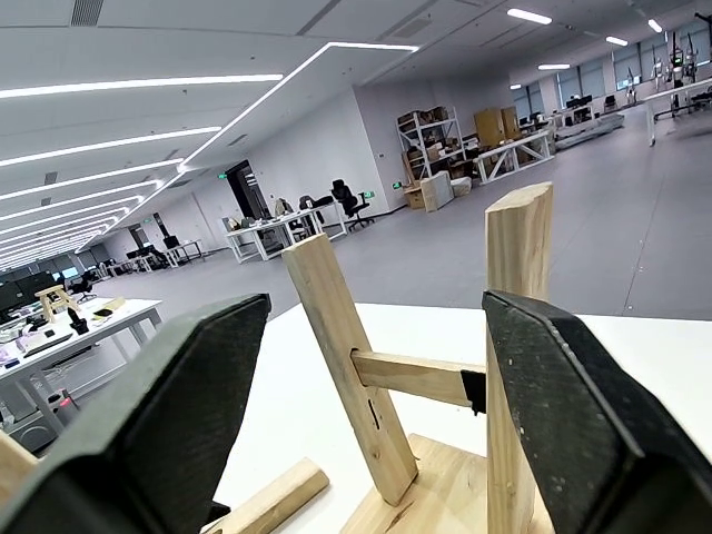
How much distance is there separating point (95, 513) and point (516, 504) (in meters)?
0.180

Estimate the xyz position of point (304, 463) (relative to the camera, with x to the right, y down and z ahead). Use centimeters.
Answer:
(-6.7, 18.3, 34.2)

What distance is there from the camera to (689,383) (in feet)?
0.953

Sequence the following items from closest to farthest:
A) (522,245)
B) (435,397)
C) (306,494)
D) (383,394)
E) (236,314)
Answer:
(236,314) → (522,245) → (435,397) → (383,394) → (306,494)

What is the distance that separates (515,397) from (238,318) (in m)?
0.070

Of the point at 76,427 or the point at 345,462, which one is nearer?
the point at 76,427

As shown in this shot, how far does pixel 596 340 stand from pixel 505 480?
131 mm

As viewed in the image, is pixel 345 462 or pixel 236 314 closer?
pixel 236 314

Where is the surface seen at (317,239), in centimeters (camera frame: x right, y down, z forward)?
(-3.3, -2.6, 20.7)

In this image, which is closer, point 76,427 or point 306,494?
point 76,427

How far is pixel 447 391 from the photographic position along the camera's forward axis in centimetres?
18.3

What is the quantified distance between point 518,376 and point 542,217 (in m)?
0.066

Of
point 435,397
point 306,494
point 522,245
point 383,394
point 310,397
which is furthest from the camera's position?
point 310,397

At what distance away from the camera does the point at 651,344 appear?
34.8 cm

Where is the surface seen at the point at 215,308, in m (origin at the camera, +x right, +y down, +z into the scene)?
(-0.035, 0.006, 0.077)

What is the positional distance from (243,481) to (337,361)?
25.1 cm

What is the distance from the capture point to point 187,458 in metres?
0.063

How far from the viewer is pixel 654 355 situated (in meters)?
0.334

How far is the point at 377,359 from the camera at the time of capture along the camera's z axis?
8.31 inches

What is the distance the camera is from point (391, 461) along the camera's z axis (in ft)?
0.826

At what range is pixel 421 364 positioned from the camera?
7.50 inches

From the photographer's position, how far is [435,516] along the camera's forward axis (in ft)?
0.787

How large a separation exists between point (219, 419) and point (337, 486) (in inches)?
11.67
